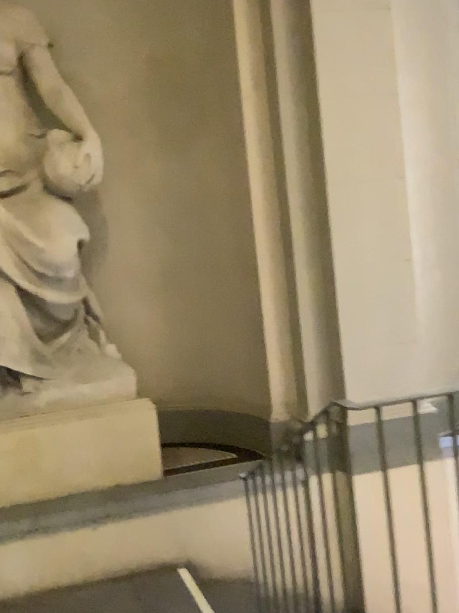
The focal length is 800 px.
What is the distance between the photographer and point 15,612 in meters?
4.39

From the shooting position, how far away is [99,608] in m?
4.37

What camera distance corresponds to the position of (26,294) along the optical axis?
15.4ft

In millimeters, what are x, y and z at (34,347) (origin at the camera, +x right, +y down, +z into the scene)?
(-1171, 244, 4774)

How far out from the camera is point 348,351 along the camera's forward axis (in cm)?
500

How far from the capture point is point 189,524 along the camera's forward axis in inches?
190

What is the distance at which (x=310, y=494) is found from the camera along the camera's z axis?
2.47 m

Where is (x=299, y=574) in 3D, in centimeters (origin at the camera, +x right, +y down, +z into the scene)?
(22, 87, 264)

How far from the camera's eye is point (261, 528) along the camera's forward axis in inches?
121

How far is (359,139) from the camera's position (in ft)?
16.0

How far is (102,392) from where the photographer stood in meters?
4.90

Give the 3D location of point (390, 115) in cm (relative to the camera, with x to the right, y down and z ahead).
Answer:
(98, -117, 495)
